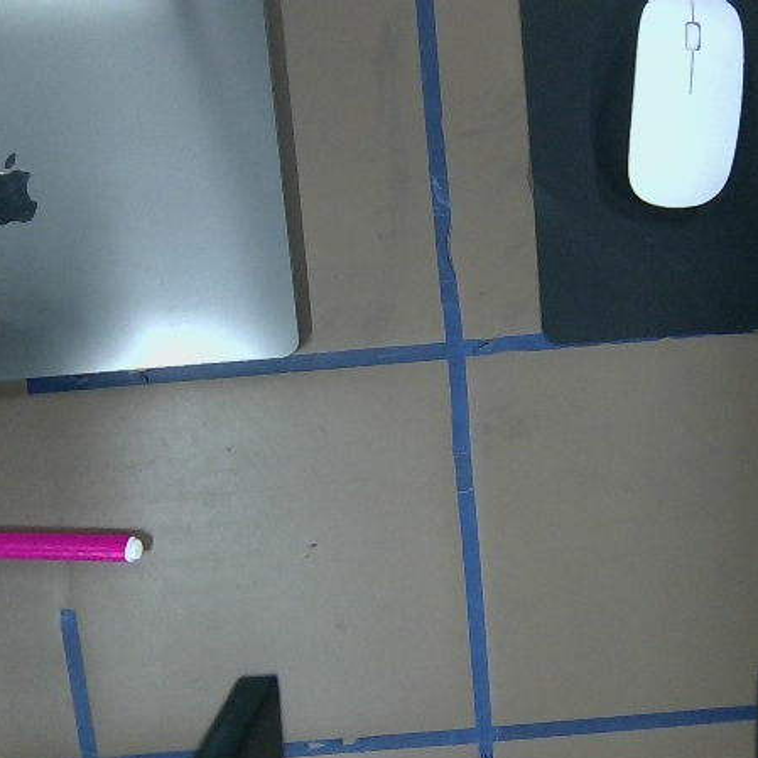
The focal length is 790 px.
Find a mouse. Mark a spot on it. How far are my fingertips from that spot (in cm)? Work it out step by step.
Where the fingertips would meet: at (513, 687), depth ≈ 16.0 cm
Mouse: at (691, 41), depth ≈ 41.5 cm
Ahead = object depth − fingertip depth = 41.5 − 16.0 = 25.5 cm
Right of the fingertips ≈ 11.3 cm
Down from the fingertips ≈ -25.0 cm
Straight-line distance = √(ahead² + right² + down²) = √(25.5² + 11.3² + (-25.0)²) = 37.5 cm
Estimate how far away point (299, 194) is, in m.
0.44
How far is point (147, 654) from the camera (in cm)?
48.0
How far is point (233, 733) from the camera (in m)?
0.12
